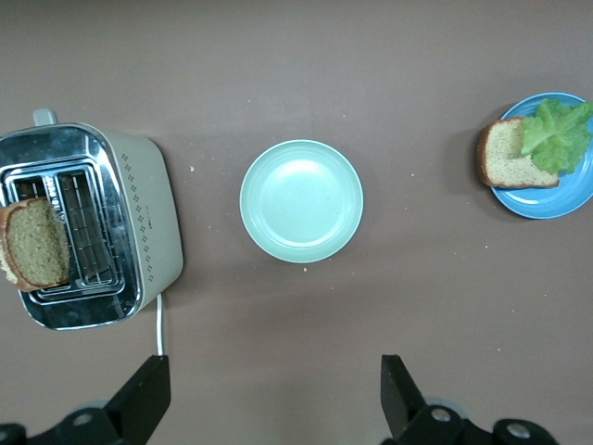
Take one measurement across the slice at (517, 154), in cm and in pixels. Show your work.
Physical size ≈ 10.9 cm
Edges: (516, 117), (518, 187)
Size in the image = √((518 − 516)² + (187 − 117)²) = 70 px
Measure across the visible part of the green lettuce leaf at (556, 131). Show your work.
Physical size ≈ 10.8 cm
Edges: (553, 173), (559, 102)
Size in the image = √((559 − 553)² + (173 − 102)²) = 71 px
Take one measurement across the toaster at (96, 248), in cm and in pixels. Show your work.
Physical size ≈ 24.3 cm
Edges: (70, 123), (112, 323)
Size in the image = √((112 − 70)² + (323 − 123)²) = 204 px
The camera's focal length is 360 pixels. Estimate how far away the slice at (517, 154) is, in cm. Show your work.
Depth = focal length × physical size / size in the image = 360 × 10.9 / 70 = 56.1 cm
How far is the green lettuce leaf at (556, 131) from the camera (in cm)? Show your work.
Depth = focal length × physical size / size in the image = 360 × 10.8 / 71 = 54.8 cm
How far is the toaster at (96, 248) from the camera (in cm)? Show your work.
Depth = focal length × physical size / size in the image = 360 × 24.3 / 204 = 42.9 cm
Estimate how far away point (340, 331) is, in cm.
63.7
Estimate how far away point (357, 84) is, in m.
0.57
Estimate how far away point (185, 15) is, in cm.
55.9
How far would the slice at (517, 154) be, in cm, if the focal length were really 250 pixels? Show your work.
Depth = focal length × physical size / size in the image = 250 × 10.9 / 70 = 38.9 cm
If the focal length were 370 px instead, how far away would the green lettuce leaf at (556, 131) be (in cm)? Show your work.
Depth = focal length × physical size / size in the image = 370 × 10.8 / 71 = 56.3 cm
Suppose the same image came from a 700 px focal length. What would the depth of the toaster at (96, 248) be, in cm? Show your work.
Depth = focal length × physical size / size in the image = 700 × 24.3 / 204 = 83.4 cm
